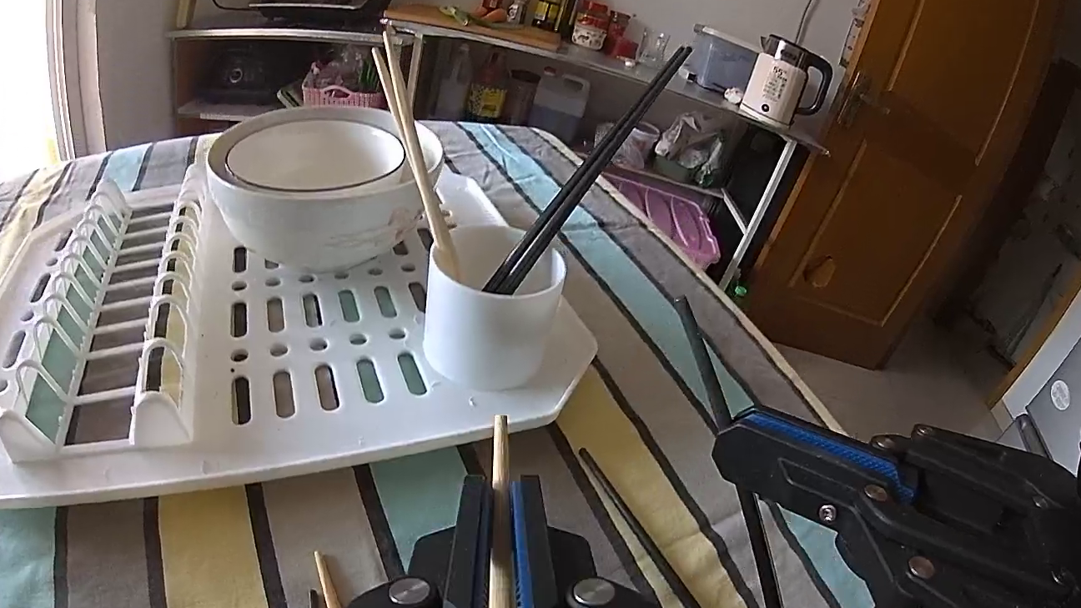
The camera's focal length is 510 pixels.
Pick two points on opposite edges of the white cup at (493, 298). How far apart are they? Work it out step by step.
True size ≈ 9.0 cm
Edge pixels: (486, 389), (500, 225)
Apparent size = √((500 - 486)² + (389 - 225)²) = 165 px
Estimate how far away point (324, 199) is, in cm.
24.8
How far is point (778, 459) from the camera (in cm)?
12.0
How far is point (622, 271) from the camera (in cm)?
40.7
